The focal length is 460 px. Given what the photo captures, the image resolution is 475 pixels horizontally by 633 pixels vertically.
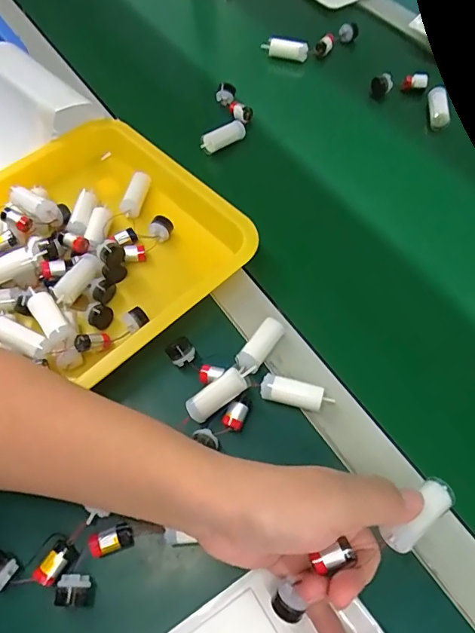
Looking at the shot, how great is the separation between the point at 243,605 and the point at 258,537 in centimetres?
9.5

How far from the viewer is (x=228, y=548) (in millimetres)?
267

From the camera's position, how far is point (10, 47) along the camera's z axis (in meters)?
0.54

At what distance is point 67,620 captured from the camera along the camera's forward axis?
1.012 feet

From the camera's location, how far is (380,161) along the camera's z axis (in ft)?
1.85

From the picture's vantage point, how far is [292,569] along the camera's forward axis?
29.7 centimetres

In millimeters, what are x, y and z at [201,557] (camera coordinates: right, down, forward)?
(-25, 169, 324)

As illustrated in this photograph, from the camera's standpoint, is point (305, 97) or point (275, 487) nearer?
point (275, 487)

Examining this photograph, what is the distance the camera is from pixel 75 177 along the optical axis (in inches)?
20.17

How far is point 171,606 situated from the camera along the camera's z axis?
0.31 meters

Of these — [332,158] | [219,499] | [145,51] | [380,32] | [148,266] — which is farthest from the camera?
[145,51]

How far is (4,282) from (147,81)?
1.00 metres

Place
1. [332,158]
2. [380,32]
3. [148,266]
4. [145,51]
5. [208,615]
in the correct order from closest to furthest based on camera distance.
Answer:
[208,615] → [148,266] → [332,158] → [380,32] → [145,51]

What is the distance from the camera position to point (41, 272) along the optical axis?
16.52 inches

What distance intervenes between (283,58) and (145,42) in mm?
634

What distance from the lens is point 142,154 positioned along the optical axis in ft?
1.64

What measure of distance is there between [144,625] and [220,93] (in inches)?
21.54

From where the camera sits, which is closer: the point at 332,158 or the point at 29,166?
the point at 29,166

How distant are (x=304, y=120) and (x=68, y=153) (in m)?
0.28

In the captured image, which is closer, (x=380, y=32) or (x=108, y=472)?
(x=108, y=472)

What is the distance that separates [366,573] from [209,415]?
15.2 cm

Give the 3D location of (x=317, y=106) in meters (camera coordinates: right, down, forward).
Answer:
(0.102, -0.265, 0.583)

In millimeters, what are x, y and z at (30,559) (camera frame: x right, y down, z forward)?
(-145, 170, 322)
